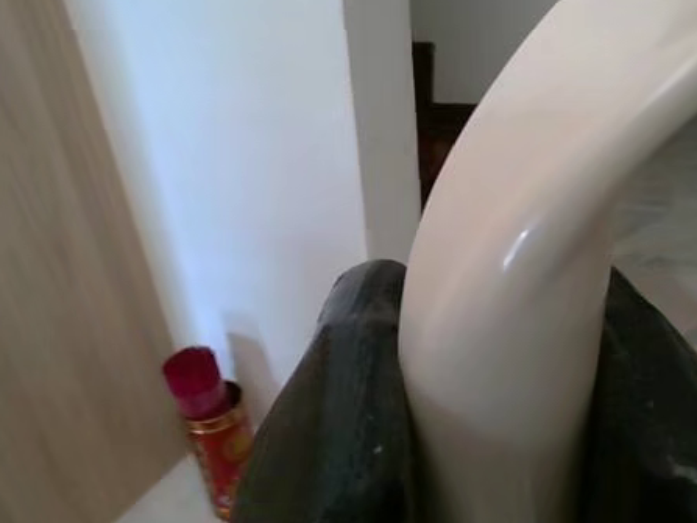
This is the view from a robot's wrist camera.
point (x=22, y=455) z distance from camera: 0.92 metres
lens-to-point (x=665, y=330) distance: 0.07 metres
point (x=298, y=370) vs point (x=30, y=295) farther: Point (x=30, y=295)
